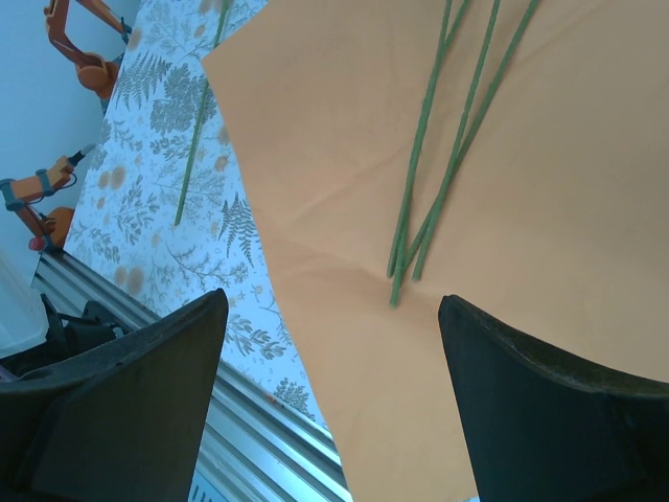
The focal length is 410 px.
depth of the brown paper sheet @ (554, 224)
296mm

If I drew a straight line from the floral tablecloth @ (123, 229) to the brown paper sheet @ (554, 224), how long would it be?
563mm

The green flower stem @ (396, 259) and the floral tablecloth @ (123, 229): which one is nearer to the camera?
the green flower stem

